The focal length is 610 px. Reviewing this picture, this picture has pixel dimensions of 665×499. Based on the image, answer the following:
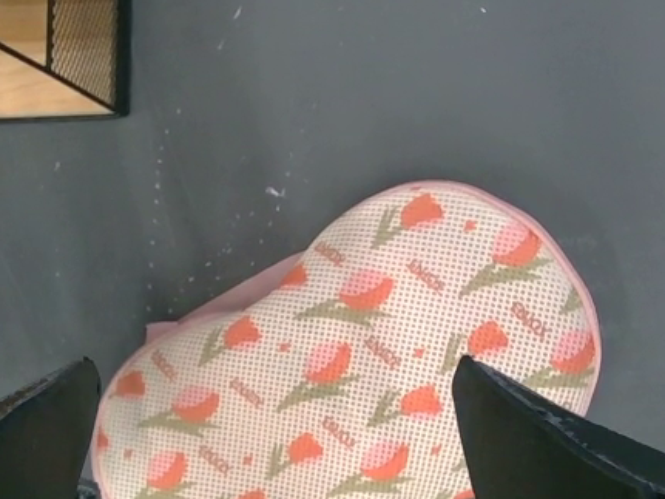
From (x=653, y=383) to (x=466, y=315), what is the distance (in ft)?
0.43

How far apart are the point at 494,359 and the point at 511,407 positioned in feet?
0.74

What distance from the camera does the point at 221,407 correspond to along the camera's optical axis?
1.152ft

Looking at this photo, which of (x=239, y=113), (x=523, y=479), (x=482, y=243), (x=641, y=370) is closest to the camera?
(x=523, y=479)

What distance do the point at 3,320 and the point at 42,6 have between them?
22.4 centimetres

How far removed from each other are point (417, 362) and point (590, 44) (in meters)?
0.22

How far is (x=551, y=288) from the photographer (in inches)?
12.95

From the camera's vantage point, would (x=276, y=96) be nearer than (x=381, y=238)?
No

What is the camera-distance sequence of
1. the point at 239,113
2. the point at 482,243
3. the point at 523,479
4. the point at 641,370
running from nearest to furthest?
the point at 523,479 < the point at 482,243 < the point at 641,370 < the point at 239,113

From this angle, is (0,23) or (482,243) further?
(0,23)

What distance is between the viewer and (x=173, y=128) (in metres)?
0.41

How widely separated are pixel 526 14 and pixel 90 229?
0.32 meters

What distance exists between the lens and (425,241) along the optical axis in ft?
1.10

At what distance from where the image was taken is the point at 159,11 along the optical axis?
418 millimetres

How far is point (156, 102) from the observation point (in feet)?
1.37

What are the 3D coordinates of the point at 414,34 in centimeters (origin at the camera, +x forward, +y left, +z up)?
(39.6, -5.1, 13.5)

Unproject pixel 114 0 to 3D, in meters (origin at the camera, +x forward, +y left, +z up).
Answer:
(0.409, 0.147, 0.168)

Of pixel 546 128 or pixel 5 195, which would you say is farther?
pixel 5 195

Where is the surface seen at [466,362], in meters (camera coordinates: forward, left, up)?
(0.146, -0.032, -0.027)

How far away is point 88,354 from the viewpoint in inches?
16.40

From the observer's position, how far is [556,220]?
380mm

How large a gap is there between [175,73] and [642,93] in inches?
11.65

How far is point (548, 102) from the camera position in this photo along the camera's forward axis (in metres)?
0.38
